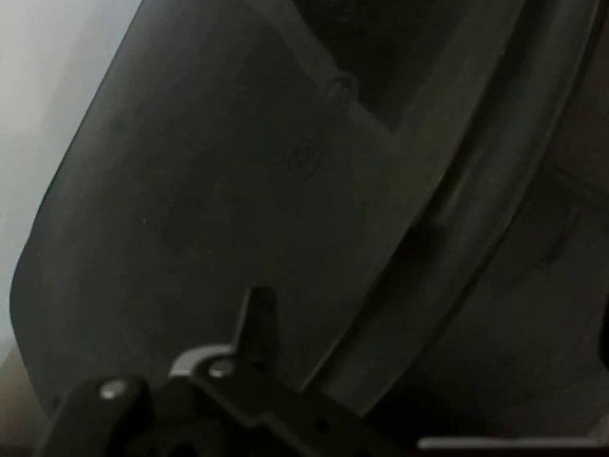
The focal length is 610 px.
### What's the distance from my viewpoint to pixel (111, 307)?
approx. 29.6 centimeters

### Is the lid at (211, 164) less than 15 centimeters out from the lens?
no

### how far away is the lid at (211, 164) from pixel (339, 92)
approx. 6.8 centimeters

